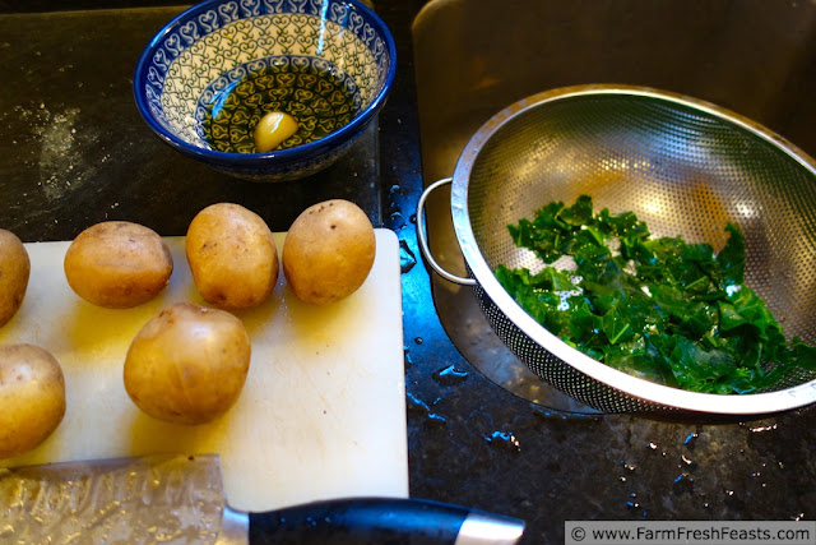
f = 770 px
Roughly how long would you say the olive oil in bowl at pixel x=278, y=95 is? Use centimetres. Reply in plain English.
From one end to the other, the olive oil in bowl at pixel x=278, y=95 is roughly 10.2 cm.
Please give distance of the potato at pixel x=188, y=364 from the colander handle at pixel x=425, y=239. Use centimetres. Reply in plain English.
The colander handle at pixel x=425, y=239 lies at a distance from the potato at pixel x=188, y=364 of about 17.6 cm.
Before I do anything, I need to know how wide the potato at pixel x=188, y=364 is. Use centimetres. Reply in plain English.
In reality, the potato at pixel x=188, y=364 is 6.5 cm wide.
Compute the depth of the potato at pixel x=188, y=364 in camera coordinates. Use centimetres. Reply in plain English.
From the lens, the potato at pixel x=188, y=364 is about 36.7 cm away.
